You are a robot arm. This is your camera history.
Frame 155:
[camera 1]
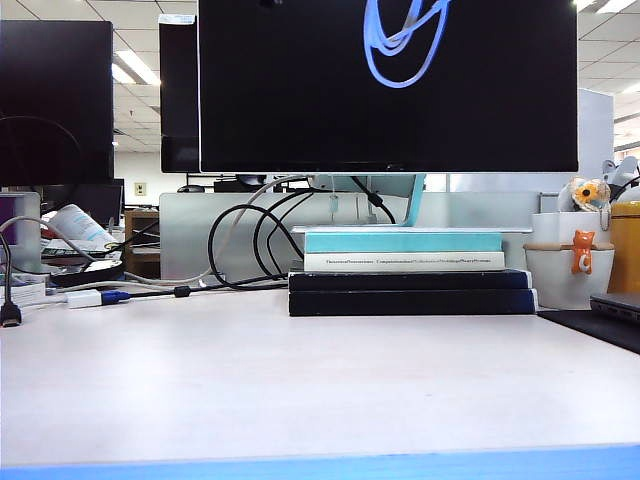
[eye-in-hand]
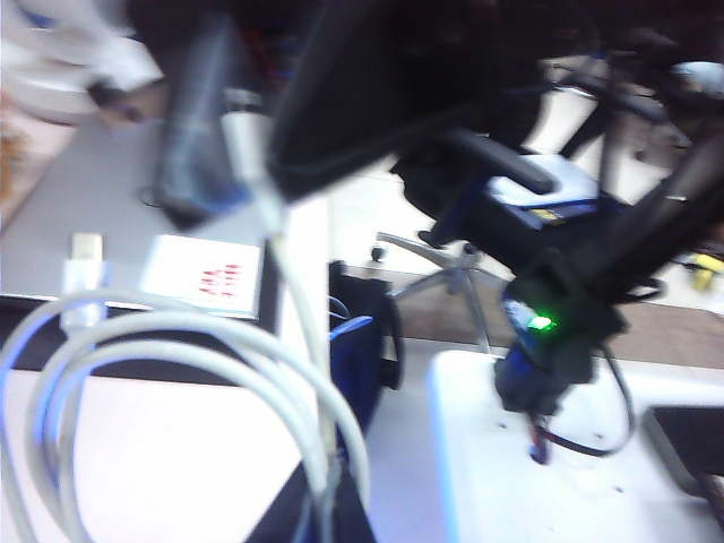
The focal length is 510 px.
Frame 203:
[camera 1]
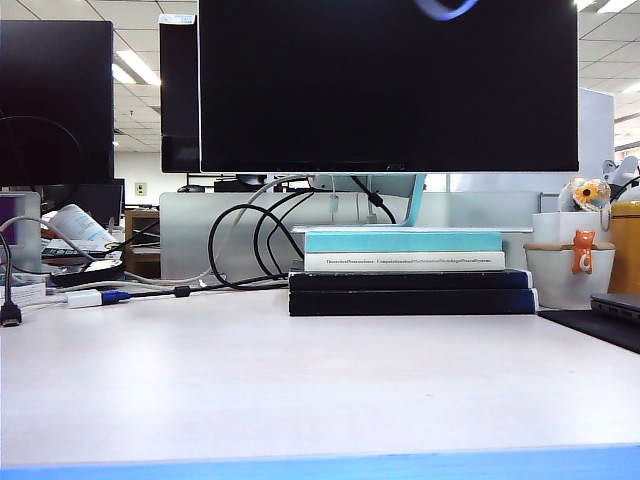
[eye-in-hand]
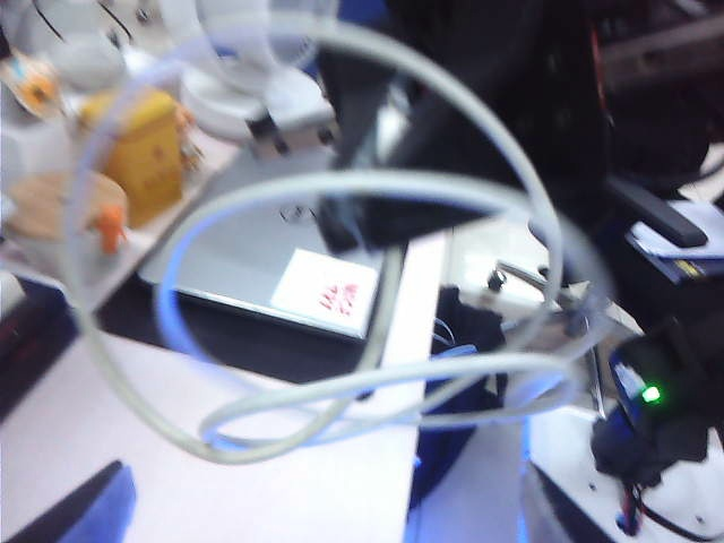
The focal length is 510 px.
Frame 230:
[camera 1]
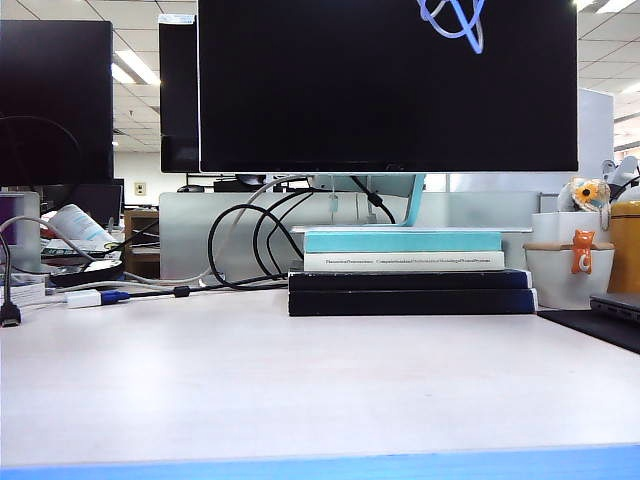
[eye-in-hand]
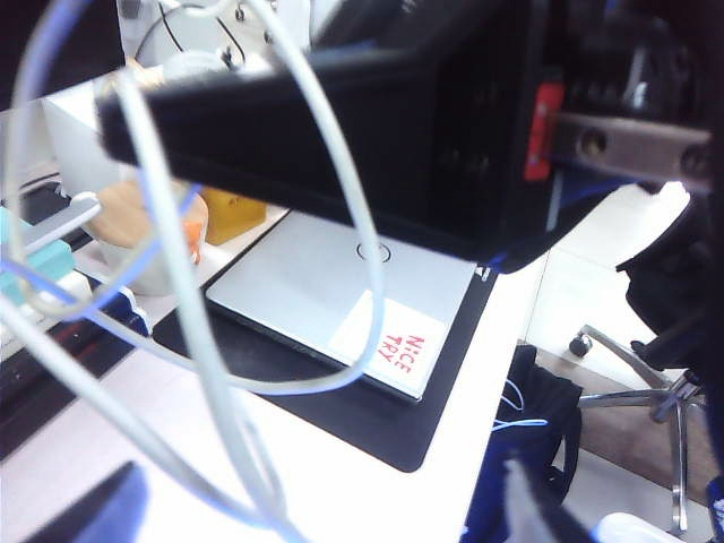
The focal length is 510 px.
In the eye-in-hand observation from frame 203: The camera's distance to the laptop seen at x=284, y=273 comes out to 53.8 cm.
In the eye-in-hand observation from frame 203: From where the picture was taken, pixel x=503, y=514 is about 42.6 cm away.
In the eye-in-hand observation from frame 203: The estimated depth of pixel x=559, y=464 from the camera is 45.4 cm.
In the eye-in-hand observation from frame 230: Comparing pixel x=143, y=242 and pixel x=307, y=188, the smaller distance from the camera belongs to pixel x=307, y=188.
